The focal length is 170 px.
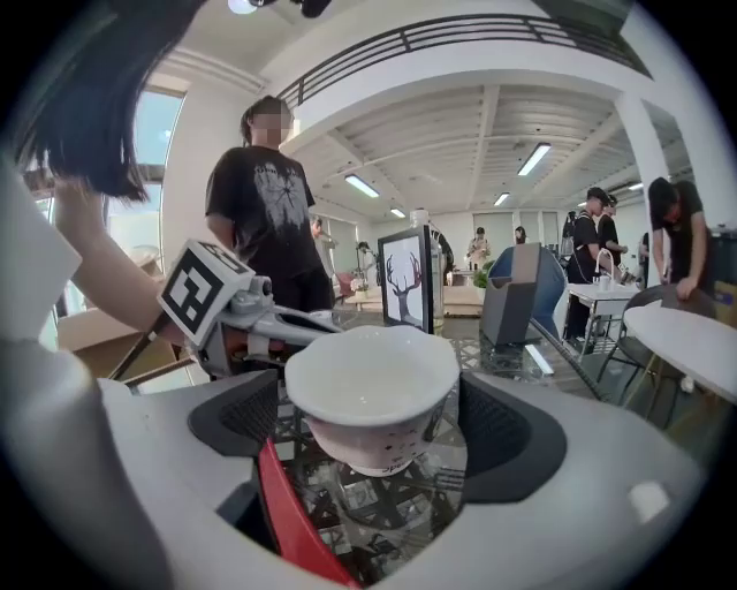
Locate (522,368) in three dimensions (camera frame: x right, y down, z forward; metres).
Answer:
(0.203, 0.101, 0.173)

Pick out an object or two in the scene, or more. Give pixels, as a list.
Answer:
- cup [371, 395]
- red tray [289, 513]

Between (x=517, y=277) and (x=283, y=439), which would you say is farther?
(x=517, y=277)

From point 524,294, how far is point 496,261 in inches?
35.38

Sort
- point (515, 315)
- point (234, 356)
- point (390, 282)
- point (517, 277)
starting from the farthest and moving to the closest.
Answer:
1. point (390, 282)
2. point (517, 277)
3. point (515, 315)
4. point (234, 356)

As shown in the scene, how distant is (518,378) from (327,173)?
3833 mm

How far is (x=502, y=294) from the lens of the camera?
23.2 centimetres

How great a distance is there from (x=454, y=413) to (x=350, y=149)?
9.892ft

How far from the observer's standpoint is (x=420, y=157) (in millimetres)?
2605

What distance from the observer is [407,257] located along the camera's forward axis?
1.076 ft

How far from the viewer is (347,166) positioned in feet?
9.22

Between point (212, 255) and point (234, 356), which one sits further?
point (234, 356)

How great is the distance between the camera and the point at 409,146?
228.8 centimetres

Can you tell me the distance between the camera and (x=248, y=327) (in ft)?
0.40

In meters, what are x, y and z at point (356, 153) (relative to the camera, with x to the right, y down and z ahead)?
(-0.176, -2.133, 2.291)

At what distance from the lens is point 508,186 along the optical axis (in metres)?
3.28

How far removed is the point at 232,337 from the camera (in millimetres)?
128

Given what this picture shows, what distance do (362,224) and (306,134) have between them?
3.13 metres
